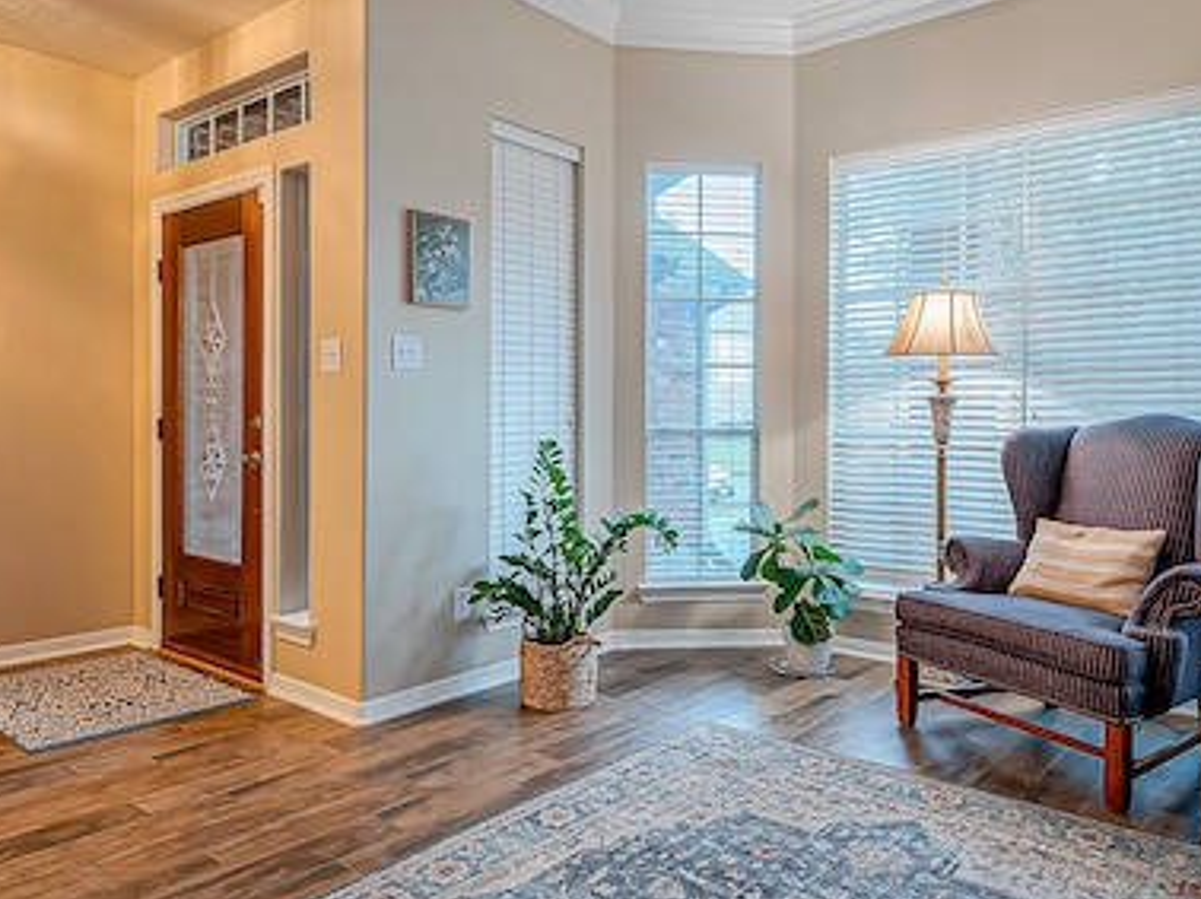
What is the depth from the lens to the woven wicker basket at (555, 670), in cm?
356.2
